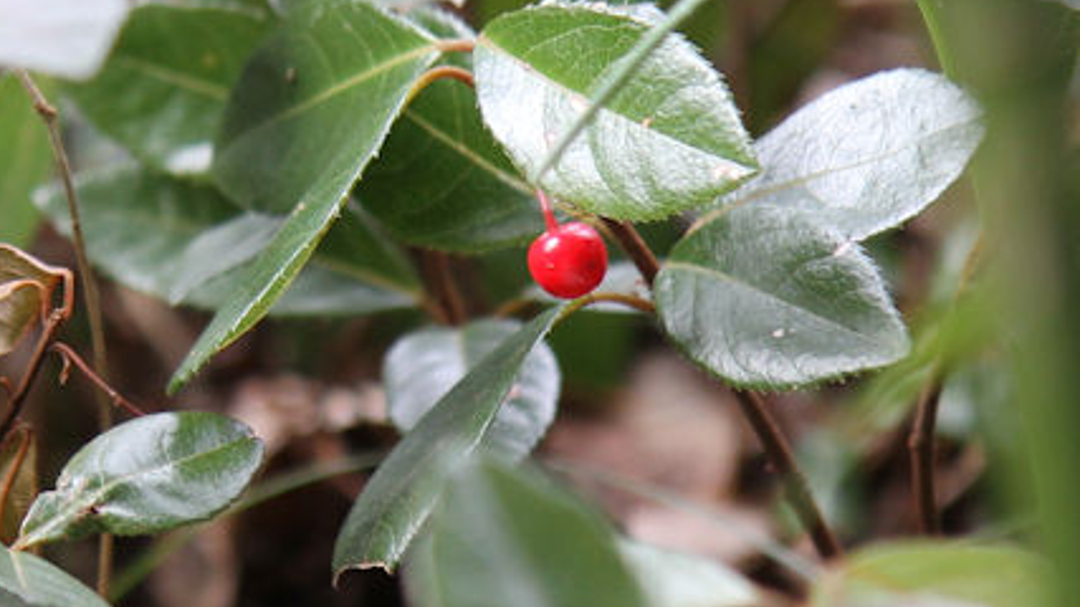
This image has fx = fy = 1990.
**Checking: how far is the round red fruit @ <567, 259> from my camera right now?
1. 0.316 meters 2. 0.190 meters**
2. 0.190 meters

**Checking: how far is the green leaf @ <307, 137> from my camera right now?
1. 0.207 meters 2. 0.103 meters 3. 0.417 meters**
1. 0.207 meters

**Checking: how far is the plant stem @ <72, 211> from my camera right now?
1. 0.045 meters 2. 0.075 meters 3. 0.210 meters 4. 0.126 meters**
3. 0.210 meters

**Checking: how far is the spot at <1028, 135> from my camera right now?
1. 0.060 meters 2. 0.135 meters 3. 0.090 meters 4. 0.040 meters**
2. 0.135 meters

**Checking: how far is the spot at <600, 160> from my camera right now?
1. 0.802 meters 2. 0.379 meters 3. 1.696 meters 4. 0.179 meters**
4. 0.179 meters

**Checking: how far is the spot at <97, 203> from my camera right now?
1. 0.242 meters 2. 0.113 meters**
1. 0.242 meters

